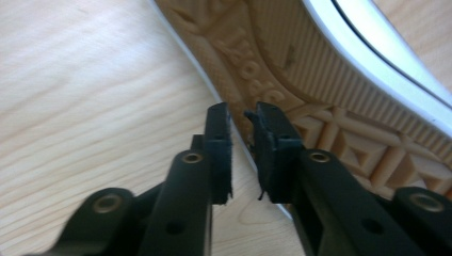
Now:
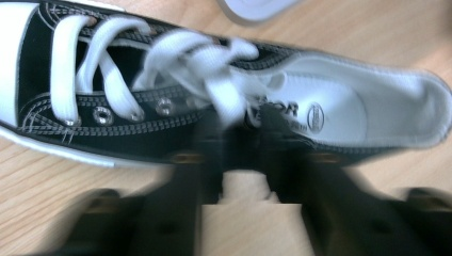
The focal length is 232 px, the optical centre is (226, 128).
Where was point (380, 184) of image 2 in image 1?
out of view
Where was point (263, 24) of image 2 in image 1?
out of view
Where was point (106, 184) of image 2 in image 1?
hidden
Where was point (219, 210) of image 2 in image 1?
hidden
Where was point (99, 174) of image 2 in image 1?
hidden
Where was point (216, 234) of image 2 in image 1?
hidden
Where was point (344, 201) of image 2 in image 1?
on the gripper
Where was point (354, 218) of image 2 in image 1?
on the gripper
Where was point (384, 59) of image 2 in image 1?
out of view
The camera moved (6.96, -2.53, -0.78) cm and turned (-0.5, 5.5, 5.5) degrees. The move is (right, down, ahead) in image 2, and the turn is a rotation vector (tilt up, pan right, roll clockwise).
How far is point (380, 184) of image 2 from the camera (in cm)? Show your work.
Match in image 1: out of view, so can't triangulate
Estimated depth ≈ 18.6 cm
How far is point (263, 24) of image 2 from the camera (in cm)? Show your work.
Match in image 1: out of view, so can't triangulate
Estimated depth ≈ 16.7 cm
